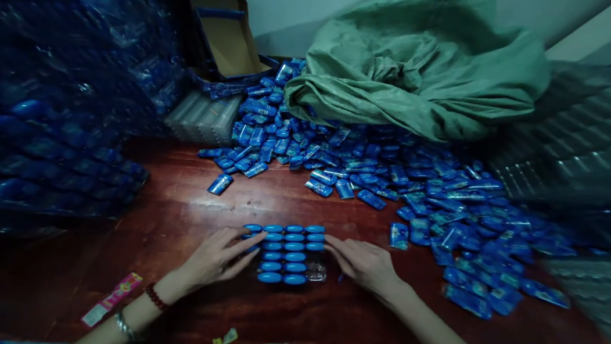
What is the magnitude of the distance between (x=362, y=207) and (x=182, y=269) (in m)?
0.398

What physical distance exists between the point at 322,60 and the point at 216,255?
1.725ft

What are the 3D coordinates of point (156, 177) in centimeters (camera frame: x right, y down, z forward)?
(-40.1, 1.9, 44.7)

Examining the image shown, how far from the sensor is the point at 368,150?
50.3 cm

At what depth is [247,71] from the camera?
0.498 metres

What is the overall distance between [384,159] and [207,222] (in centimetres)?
47.9

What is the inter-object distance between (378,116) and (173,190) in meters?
0.512

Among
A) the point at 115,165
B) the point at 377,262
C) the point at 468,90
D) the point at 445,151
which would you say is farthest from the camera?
the point at 445,151

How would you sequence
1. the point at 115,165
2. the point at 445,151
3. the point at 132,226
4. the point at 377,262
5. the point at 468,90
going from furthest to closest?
the point at 445,151 > the point at 468,90 > the point at 132,226 > the point at 115,165 > the point at 377,262

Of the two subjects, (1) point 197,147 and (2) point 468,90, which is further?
(1) point 197,147

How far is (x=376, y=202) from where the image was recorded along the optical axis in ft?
1.580

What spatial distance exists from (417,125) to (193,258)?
476 millimetres

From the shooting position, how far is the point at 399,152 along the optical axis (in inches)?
19.60

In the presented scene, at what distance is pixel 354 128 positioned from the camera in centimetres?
50.5

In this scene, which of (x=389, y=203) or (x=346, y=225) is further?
(x=389, y=203)

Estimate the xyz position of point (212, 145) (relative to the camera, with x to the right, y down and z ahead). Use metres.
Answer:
(-0.295, -0.110, 0.544)

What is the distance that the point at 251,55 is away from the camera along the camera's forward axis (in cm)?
48.6

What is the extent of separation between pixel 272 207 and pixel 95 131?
498 mm

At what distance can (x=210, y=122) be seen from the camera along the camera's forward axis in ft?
1.453

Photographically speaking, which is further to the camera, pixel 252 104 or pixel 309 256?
pixel 252 104

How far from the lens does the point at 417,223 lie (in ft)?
1.500

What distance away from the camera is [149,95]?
366mm

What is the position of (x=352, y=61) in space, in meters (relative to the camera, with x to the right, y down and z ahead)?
(0.096, -0.306, 0.385)
